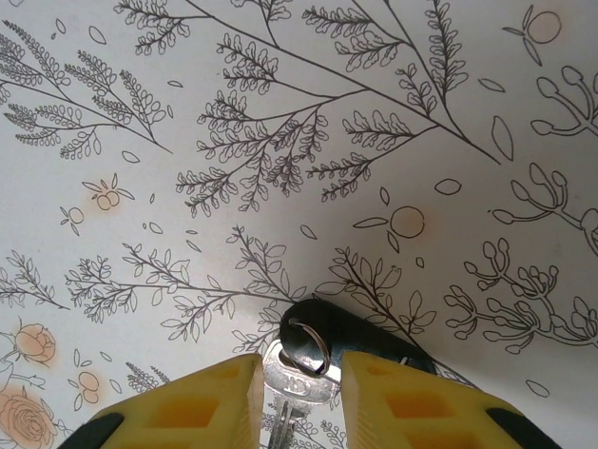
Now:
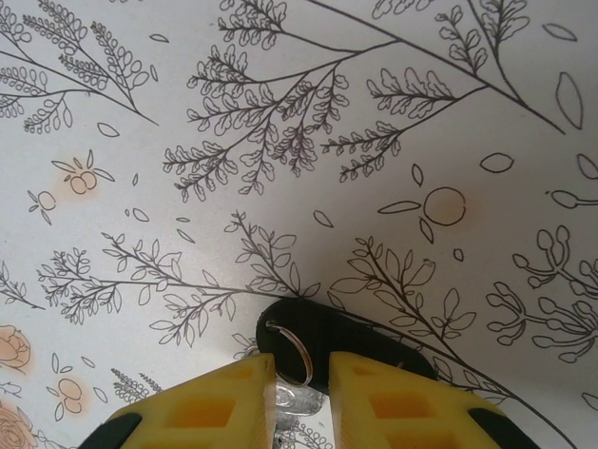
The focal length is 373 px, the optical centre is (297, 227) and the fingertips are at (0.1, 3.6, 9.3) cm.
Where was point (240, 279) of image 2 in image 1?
[239, 282]
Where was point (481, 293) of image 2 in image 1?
[440, 294]
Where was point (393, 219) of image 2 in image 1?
[365, 232]
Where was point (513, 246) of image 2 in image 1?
[464, 255]
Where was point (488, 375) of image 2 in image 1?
[448, 365]
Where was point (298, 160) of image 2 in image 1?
[287, 183]
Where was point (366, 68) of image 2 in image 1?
[342, 110]
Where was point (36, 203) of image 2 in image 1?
[67, 217]
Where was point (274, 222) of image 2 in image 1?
[268, 234]
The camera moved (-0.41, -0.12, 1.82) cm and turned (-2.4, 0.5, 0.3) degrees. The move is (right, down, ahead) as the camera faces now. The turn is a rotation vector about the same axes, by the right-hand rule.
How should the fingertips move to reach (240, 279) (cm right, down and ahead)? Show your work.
Match in image 1: (239, 282)
Lens distortion: small, but the point shifts too little to triangulate reliably
Estimated depth: about 9.9 cm
Right of the camera = (x - centre x) * depth / focal length = (240 - 297) * 9.9 / 373 = -1.5 cm
Down from the camera = (y - centre y) * depth / focal length = (279 - 227) * 9.9 / 373 = 1.4 cm
From the fingertips = (right, down, depth) - fingertips = (-1.5, 1.4, 9.9) - (0.1, 3.6, 9.3) = (-1.6, -2.2, 0.6) cm
Between the fingers? maybe
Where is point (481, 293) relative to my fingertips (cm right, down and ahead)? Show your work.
Match in image 1: (440, 294)
Lens distortion: small
Without the rotation = (440, 294) rotated by (2.4, -0.5, -0.3) degrees = (436, 277)
Disparity in x = 436 - 481 = -45 px
Pixels from centre = 436 - 297 = 139 px
Depth = (focal length * move right - pixels from centre * move ahead) / disparity = (373 * (-0.41) - 139 * 1.82) / (-45) = (-152.93 - 252.98) / (-45) = -405.91 / (-45) = 9.0 cm
Right of the camera = (x - centre x) * depth / focal length = (481 - 297) * 9.0 / 373 = 4.4 cm
Down from the camera = (y - centre y) * depth / focal length = (293 - 227) * 9.0 / 373 = 1.6 cm
From the fingertips = (right, down, depth) - fingertips = (4.4, 1.6, 9.0) - (0.1, 3.6, 9.3) = (4.3, -2.0, -0.3) cm
Between the fingers? no
